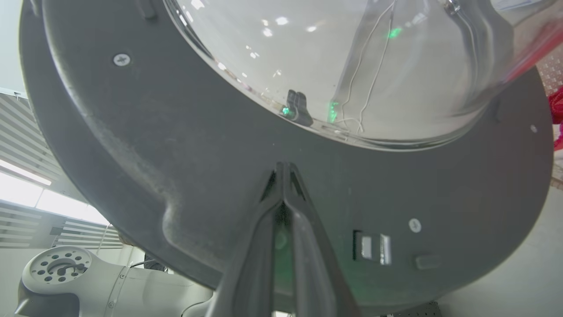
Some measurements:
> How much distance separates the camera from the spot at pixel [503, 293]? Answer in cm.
39.1
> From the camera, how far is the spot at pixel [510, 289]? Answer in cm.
38.1
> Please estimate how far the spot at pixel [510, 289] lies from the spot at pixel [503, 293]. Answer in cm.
1.7
